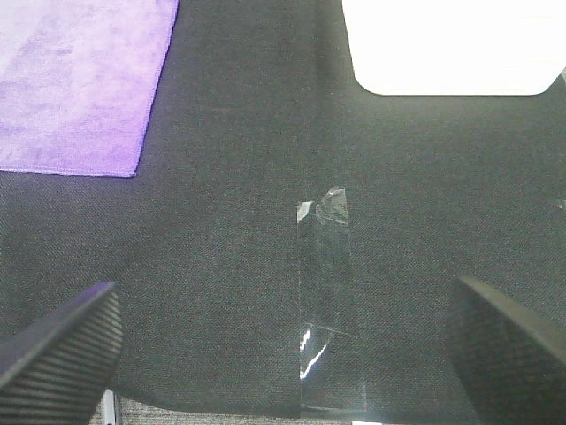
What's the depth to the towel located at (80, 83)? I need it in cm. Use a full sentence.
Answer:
Seen from the camera, the towel located at (80, 83) lies at a depth of 47 centimeters.
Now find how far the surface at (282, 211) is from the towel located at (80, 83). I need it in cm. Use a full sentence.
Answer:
As the crow flies, the towel located at (80, 83) to the surface at (282, 211) is 26 centimeters.
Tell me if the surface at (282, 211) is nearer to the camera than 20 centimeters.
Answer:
No.
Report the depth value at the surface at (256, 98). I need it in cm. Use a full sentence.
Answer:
The camera is separated from the surface at (256, 98) by 46 centimeters.
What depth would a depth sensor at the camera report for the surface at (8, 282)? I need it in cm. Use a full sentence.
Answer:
The distance between the lens and the surface at (8, 282) is 35 centimeters.
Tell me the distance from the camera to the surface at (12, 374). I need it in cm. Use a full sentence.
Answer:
Along the camera's viewing axis, the surface at (12, 374) is 7 centimeters out.
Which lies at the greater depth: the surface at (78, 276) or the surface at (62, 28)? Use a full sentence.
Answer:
Checking the surface at (78, 276) against the surface at (62, 28), the farther from the camera turns out to be the surface at (62, 28).
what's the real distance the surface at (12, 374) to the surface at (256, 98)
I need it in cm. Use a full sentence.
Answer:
In the real scene, the surface at (12, 374) and the surface at (256, 98) are separated by 41 centimeters, point to point.
